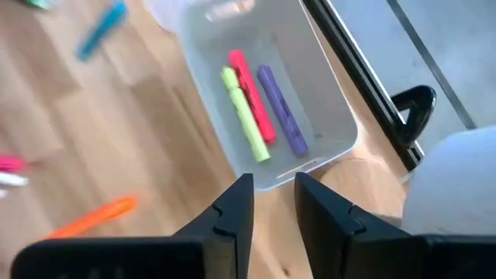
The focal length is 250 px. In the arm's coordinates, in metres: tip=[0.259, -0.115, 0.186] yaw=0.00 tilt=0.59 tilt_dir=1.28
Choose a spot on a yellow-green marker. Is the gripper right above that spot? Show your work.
Yellow-green marker: at (228, 74)
Where the gripper would land: (228, 189)
Error right in the image ~ -0.006 m
Error up in the image ~ 0.136 m
Image right, in the arm's axes = (cos(yaw), sin(yaw)) = (cos(0.00), sin(0.00)) = (1.000, 0.000)
Image up, in the arm's axes = (-sin(yaw), cos(yaw)) = (0.000, 1.000)
Move = error right * image right + error up * image up = -0.006 * (1.000, 0.000) + 0.136 * (0.000, 1.000) = (-0.006, 0.136) m
Target = tip + move = (0.259, -0.115) + (-0.006, 0.136) = (0.253, 0.021) m
Distance to move = sqrt((-0.006)**2 + 0.136**2) = 0.136 m
Lined up (within 0.02 m)? 0.136 >= 0.02, so no
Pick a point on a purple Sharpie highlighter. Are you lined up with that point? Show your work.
Purple Sharpie highlighter: at (264, 73)
Where the gripper would land: (228, 189)
Error right in the image ~ 0.040 m
Error up in the image ~ 0.144 m
Image right, in the arm's axes = (cos(yaw), sin(yaw)) = (cos(0.00), sin(0.00)) = (1.000, 0.000)
Image up, in the arm's axes = (-sin(yaw), cos(yaw)) = (0.000, 1.000)
Move = error right * image right + error up * image up = 0.040 * (1.000, 0.000) + 0.144 * (0.000, 1.000) = (0.040, 0.144) m
Target = tip + move = (0.259, -0.115) + (0.040, 0.144) = (0.299, 0.029) m
Distance to move = sqrt(0.040**2 + 0.144**2) = 0.149 m
Lined up (within 0.02 m)? 0.149 >= 0.02, so no
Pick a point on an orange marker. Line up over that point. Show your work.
Orange marker: at (116, 208)
Where the gripper would land: (228, 189)
Error right in the image ~ -0.118 m
Error up in the image ~ -0.021 m
Image right, in the arm's axes = (cos(yaw), sin(yaw)) = (cos(0.00), sin(0.00)) = (1.000, 0.000)
Image up, in the arm's axes = (-sin(yaw), cos(yaw)) = (0.000, 1.000)
Move = error right * image right + error up * image up = -0.118 * (1.000, 0.000) + (-0.021) * (0.000, 1.000) = (-0.118, -0.021) m
Target = tip + move = (0.259, -0.115) + (-0.118, -0.021) = (0.141, -0.136) m
Distance to move = sqrt((-0.118)**2 + (-0.021)**2) = 0.120 m
Lined up to begin with (within 0.02 m)? 0.120 >= 0.02, so no
